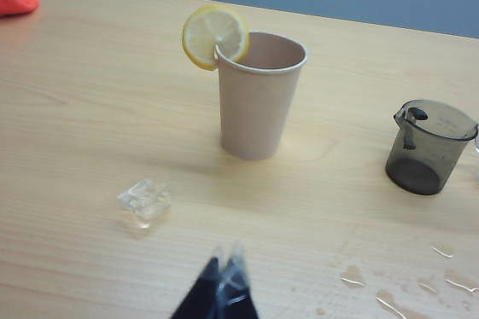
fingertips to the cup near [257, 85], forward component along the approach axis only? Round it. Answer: Approx. 0.20m.
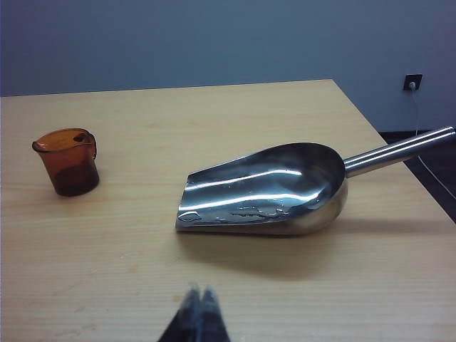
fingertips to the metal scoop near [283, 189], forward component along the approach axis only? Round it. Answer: Approx. 0.21m.
